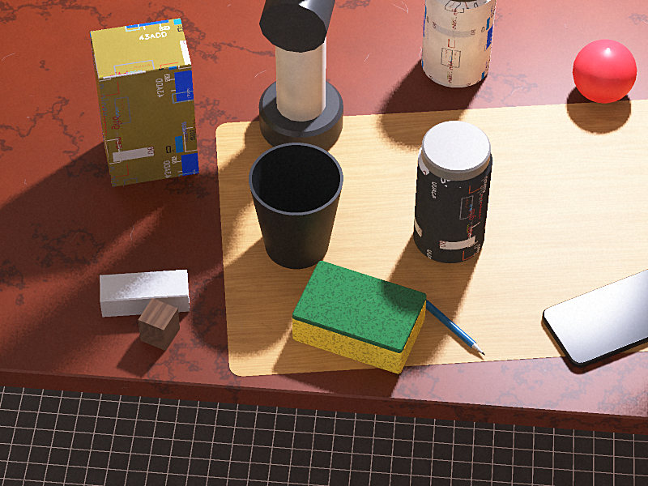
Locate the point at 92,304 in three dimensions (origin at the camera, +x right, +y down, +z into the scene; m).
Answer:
(-0.225, 0.059, 1.921)

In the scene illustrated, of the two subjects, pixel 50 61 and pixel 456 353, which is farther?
pixel 50 61

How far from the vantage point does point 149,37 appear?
1.92 m

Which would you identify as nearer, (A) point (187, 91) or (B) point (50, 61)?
(A) point (187, 91)

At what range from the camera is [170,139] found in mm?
1974

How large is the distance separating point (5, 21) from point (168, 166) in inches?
11.57

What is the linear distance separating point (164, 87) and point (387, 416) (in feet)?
2.89

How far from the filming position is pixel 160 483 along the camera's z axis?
8.538ft

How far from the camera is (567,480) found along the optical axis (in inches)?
102.65

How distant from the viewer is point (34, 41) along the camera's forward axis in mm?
2138

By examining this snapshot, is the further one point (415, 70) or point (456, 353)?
point (415, 70)

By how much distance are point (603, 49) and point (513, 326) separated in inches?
12.95

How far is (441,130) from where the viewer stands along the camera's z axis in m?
1.87

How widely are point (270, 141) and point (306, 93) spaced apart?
0.08 metres

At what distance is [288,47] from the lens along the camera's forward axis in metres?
1.92

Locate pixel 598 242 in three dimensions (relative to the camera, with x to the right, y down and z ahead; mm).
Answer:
(273, 0, 1969)

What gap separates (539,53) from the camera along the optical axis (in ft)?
6.99

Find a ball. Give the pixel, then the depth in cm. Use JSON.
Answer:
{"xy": [604, 70], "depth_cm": 203.4}

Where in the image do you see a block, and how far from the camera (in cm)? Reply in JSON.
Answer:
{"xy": [159, 324], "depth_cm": 186.4}
